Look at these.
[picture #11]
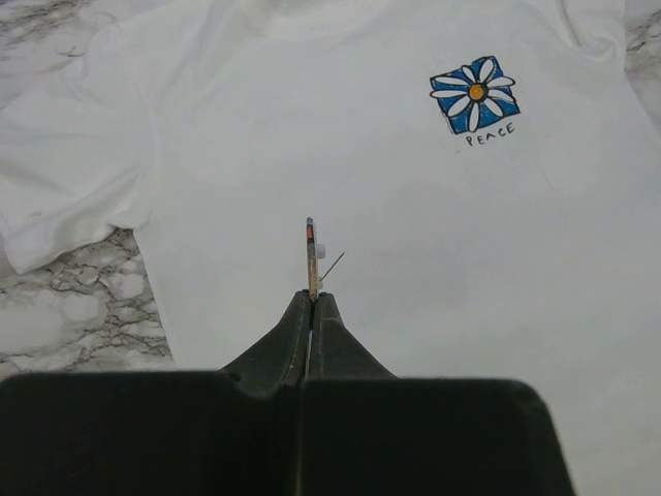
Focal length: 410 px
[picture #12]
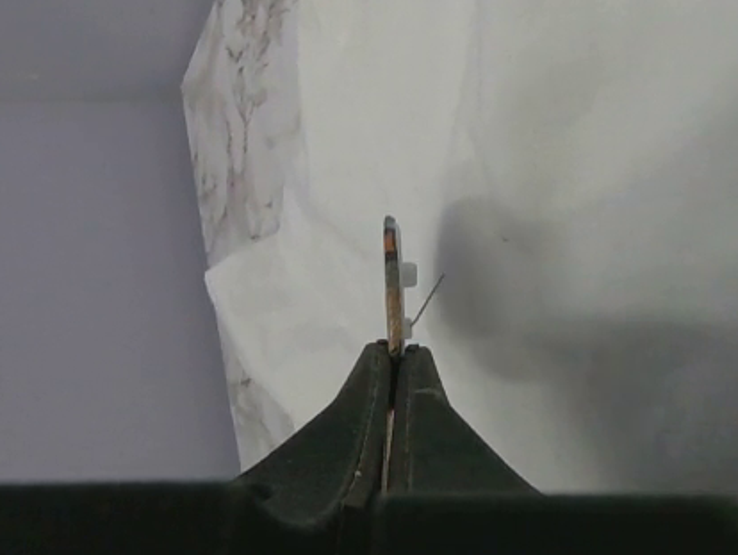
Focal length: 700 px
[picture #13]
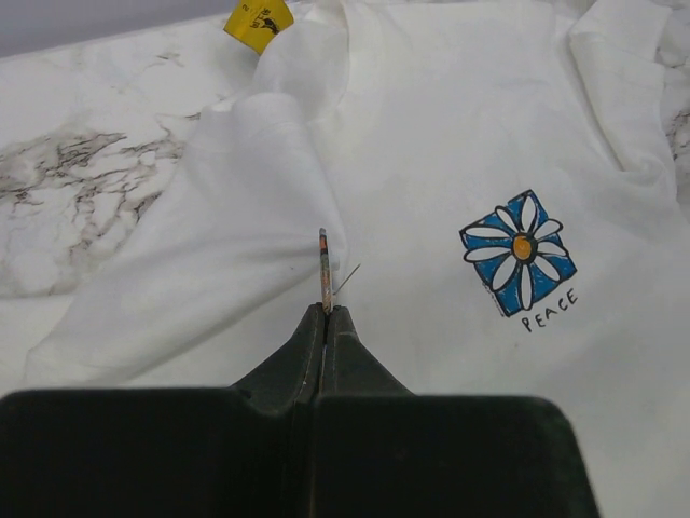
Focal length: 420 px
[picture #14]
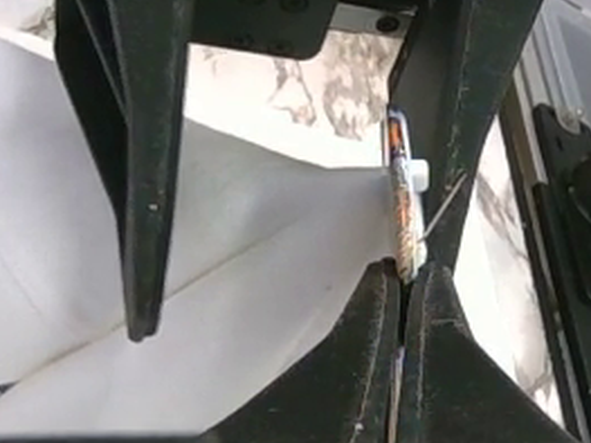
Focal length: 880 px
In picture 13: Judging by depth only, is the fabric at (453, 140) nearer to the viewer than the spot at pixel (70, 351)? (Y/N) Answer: N
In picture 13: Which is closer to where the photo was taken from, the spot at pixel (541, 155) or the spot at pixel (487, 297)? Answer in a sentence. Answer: The nearer to the camera, of the spot at pixel (541, 155) and the spot at pixel (487, 297), is the spot at pixel (487, 297).
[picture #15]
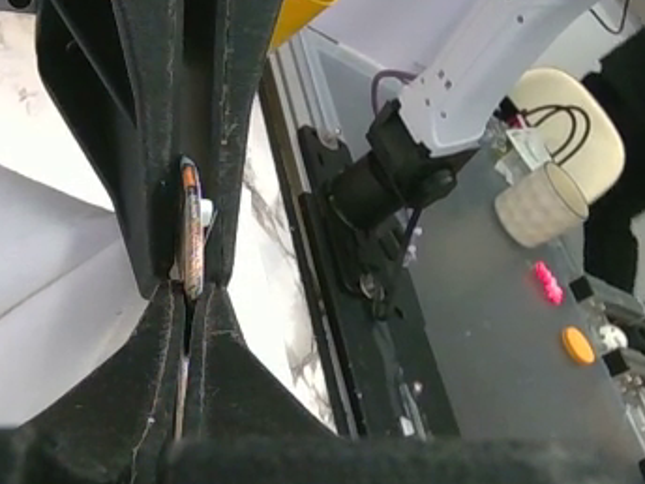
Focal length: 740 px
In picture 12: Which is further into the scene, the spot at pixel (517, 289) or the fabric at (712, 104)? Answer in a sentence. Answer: In terms of distance to the camera, between the spot at pixel (517, 289) and the fabric at (712, 104) the larger belongs to the spot at pixel (517, 289).
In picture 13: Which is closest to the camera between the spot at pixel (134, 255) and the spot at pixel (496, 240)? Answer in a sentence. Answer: Between the spot at pixel (134, 255) and the spot at pixel (496, 240), the one more in the foreground is the spot at pixel (134, 255).
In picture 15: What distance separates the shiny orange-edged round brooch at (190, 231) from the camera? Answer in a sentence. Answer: By my estimate, the shiny orange-edged round brooch at (190, 231) is 5.6 inches from the camera.
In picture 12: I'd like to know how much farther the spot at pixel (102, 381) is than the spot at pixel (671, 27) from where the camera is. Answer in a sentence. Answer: The extra depth of the spot at pixel (102, 381) over the spot at pixel (671, 27) is 15.8 inches.
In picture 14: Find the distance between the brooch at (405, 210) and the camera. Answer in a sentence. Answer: Relative to the camera, the brooch at (405, 210) sits at a depth of 5.7 inches.
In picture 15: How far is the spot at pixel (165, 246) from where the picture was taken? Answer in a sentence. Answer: The camera is separated from the spot at pixel (165, 246) by 6.0 inches.
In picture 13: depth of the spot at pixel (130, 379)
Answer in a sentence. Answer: The range from the camera to the spot at pixel (130, 379) is 8.9 inches.
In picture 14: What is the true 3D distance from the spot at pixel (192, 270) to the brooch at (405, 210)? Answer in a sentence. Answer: In the real scene, the spot at pixel (192, 270) and the brooch at (405, 210) are separated by 3.7 inches, point to point.
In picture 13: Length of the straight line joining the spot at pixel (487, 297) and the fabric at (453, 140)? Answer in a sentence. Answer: The vector from the spot at pixel (487, 297) to the fabric at (453, 140) has a length of 4.7 inches.
